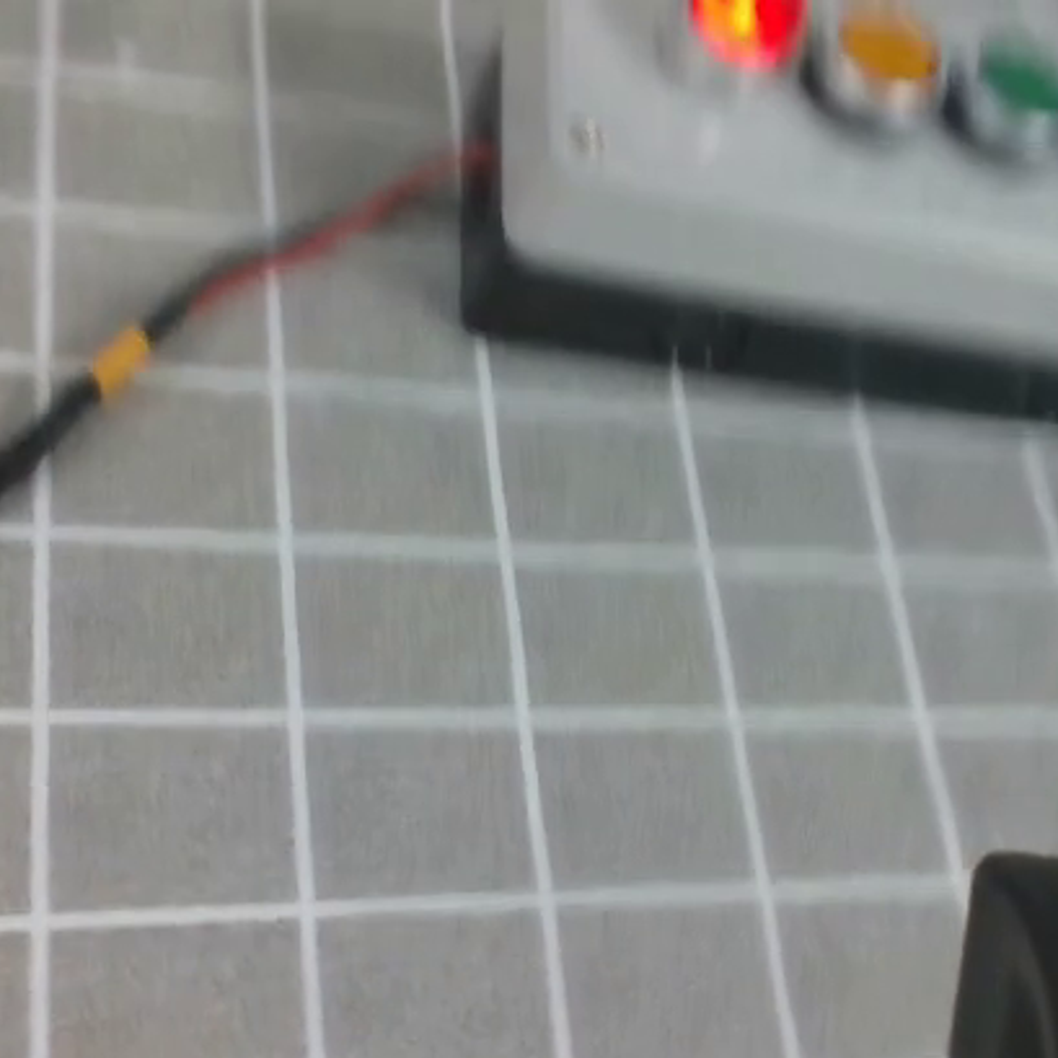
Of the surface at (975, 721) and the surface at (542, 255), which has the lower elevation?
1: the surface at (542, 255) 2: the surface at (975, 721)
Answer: 2
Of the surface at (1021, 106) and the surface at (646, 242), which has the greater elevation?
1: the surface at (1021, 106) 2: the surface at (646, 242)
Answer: 1
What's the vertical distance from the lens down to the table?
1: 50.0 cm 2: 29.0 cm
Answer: 2
